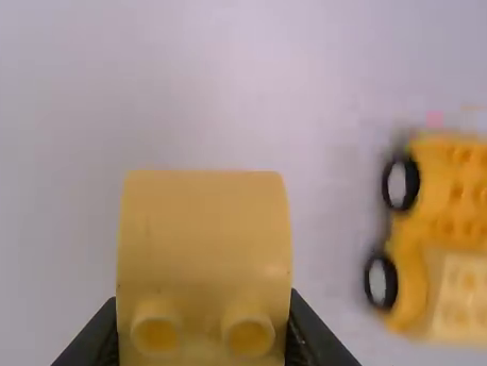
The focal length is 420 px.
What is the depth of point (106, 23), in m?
0.187
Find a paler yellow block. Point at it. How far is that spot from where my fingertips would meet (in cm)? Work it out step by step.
Where the fingertips would meet: at (199, 316), depth ≈ 9.5 cm
Paler yellow block: at (474, 295), depth ≈ 17.0 cm
Ahead = object depth - fingertip depth = 17.0 - 9.5 = 7.5 cm
Right of the fingertips ≈ 11.4 cm
Down from the fingertips ≈ 1.9 cm
Distance = √(ahead² + right² + down²) = √(7.5² + 11.4² + 1.9²) = 13.8 cm
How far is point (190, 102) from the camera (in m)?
0.194
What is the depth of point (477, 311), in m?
0.171
